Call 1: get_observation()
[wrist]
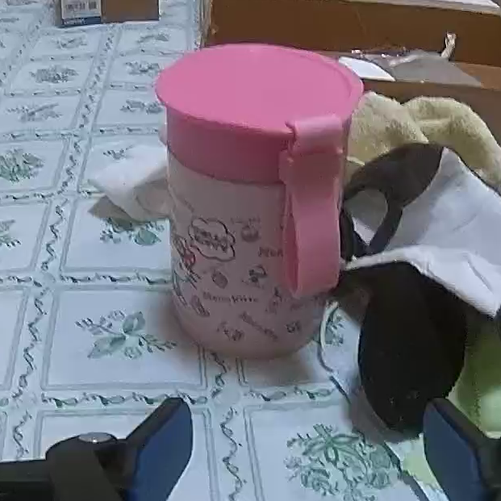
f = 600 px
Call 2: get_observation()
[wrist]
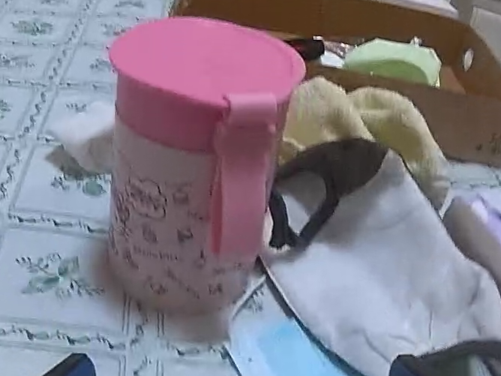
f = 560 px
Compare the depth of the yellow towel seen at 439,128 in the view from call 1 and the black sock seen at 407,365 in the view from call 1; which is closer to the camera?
The black sock is closer.
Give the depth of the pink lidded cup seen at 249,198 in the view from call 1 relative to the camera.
Depth: 24.6 cm.
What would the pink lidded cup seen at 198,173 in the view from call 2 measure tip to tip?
15.6 cm.
